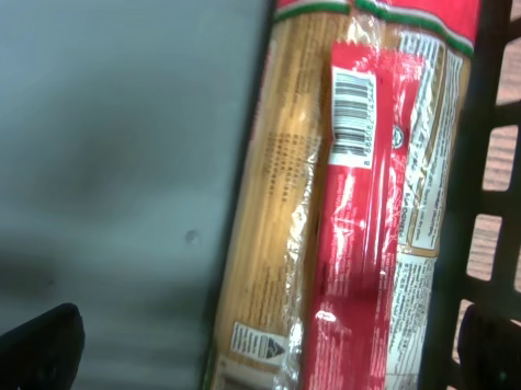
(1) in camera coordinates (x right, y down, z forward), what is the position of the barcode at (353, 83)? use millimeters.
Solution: [29, -38, 117]
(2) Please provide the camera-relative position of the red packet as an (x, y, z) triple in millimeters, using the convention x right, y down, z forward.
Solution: [37, -41, 119]
